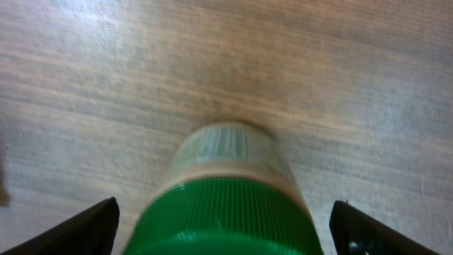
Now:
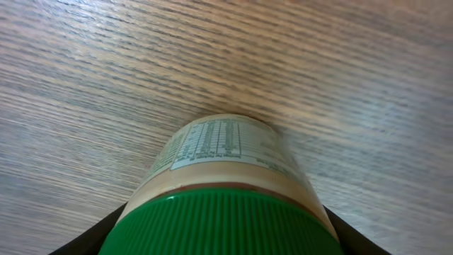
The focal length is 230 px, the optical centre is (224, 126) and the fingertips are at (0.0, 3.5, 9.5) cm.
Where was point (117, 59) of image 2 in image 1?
[144, 81]
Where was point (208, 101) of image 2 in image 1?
[220, 111]
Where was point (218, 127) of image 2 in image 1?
[229, 134]
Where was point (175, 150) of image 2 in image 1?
[196, 149]
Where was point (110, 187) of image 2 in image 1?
[142, 186]
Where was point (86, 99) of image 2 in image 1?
[121, 115]
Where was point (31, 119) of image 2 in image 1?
[78, 133]
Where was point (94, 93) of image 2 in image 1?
[127, 110]
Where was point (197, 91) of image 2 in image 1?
[210, 103]
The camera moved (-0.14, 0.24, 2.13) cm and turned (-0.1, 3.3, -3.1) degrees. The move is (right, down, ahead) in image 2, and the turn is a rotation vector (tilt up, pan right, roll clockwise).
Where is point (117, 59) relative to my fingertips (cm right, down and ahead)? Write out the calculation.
Same point in image 1: (144, 81)
Lens distortion: small
Corrected for the turn = (144, 81) rotated by (0.1, -3.3, 3.1) degrees = (131, 75)
Disparity in y = 75 - 59 = 16 px
Pixels from centre = 75 - 126 = -51 px
Depth = (focal length * move down - pixels from centre * move ahead) / disparity = (230 * 0.24 - (-51) * 2.13) / 16 = (55.2 - (-108.63)) / 16 = 163.83 / 16 = 10.2 cm
Right of the camera = (x - centre x) * depth / focal length = (117 - 224) * 10.2 / 230 = -4.7 cm
Down from the camera = (y - centre y) * depth / focal length = (59 - 126) * 10.2 / 230 = -3.0 cm
From the fingertips = (right, down, depth) - fingertips = (-4.7, -3.0, 10.2) - (0.0, 3.5, 9.5) = (-4.7, -6.5, 0.7) cm
If I closed now, would that point be between the fingertips? no
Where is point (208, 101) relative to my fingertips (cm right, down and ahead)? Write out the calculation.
Same point in image 1: (220, 111)
Lens distortion: small
Corrected for the turn = (220, 111) rotated by (0.1, -3.3, 3.1) degrees = (208, 110)
Disparity in y = 110 - 101 = 9 px, too small to triangulate
Depth: about 10.8 cm
Right of the camera = (x - centre x) * depth / focal length = (208 - 224) * 10.8 / 230 = -0.8 cm
Down from the camera = (y - centre y) * depth / focal length = (101 - 126) * 10.8 / 230 = -1.2 cm
From the fingertips = (right, down, depth) - fingertips = (-0.8, -1.2, 10.8) - (0.0, 3.5, 9.5) = (-0.8, -4.7, 1.3) cm
If I closed now, would that point be between the fingertips? no
